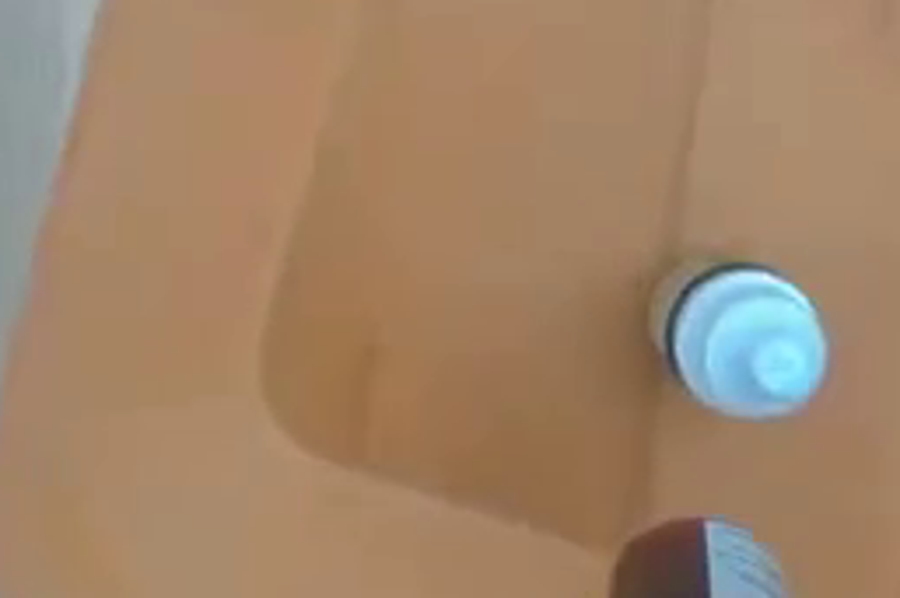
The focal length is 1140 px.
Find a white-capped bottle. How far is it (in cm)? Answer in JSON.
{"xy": [740, 344], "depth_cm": 13.0}
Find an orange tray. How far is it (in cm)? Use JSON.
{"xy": [481, 232], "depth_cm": 16.4}
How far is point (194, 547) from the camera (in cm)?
17.2
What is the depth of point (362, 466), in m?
0.171
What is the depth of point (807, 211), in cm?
16.5
